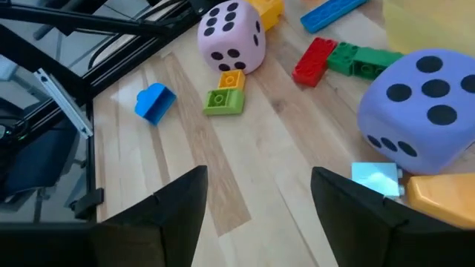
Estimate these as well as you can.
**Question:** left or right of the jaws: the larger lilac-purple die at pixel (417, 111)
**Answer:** right

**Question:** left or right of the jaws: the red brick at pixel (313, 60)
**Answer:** right

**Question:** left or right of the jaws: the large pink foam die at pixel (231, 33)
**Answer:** left

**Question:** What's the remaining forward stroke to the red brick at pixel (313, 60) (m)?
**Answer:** 0.230 m

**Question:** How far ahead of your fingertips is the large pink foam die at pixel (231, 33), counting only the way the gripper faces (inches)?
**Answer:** 9.4 in

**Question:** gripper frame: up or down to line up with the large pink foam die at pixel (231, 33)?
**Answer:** up

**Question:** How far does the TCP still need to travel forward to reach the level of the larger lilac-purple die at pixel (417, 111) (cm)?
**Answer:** 7.8 cm

